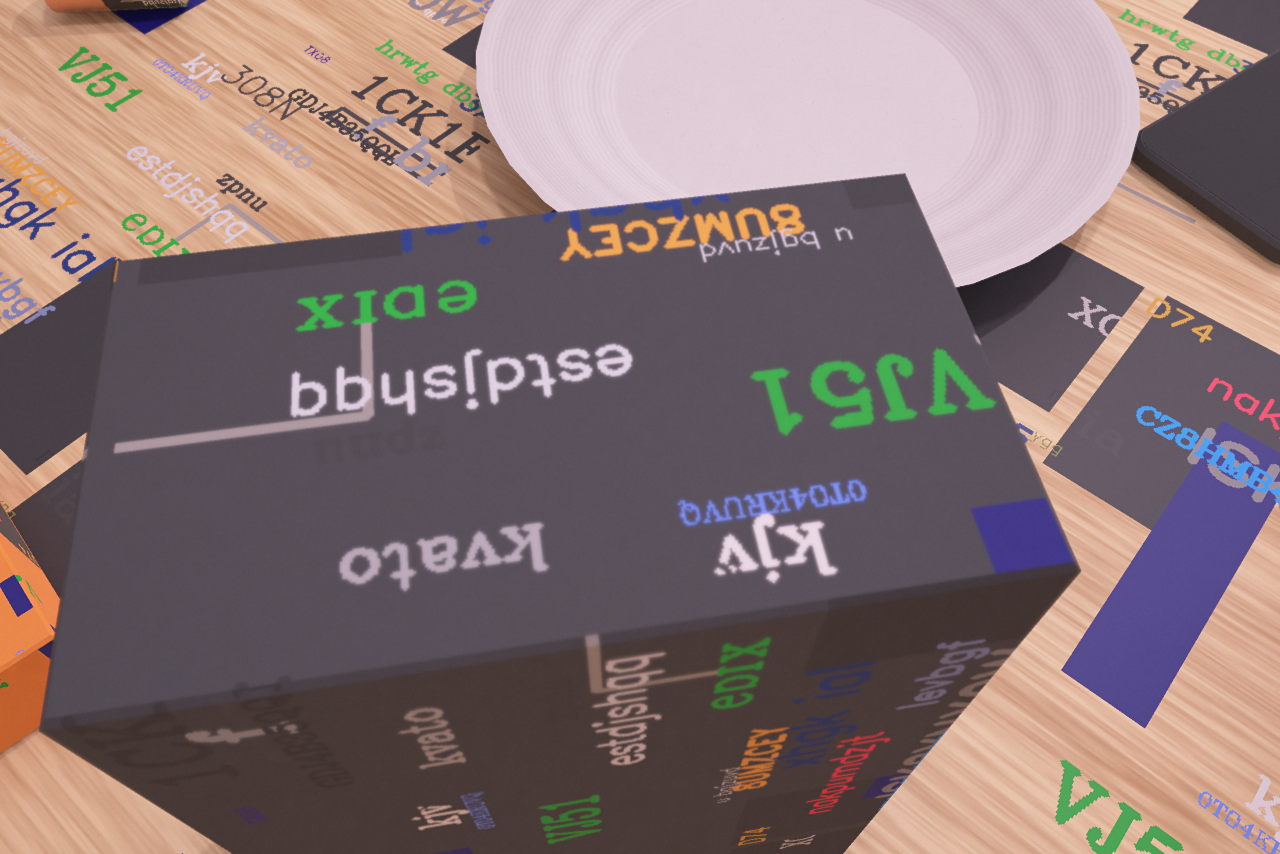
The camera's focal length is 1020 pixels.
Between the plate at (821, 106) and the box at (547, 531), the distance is 31.3 cm.
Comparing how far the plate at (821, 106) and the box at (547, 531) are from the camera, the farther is the plate.
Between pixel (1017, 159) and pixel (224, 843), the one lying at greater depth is pixel (1017, 159).
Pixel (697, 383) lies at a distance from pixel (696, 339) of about 0.6 cm.
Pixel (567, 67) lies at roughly 37.9 cm from the camera.
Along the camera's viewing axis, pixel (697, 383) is 11.5 cm out.
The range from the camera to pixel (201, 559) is 10.2 cm.
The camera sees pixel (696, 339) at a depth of 11.8 cm.
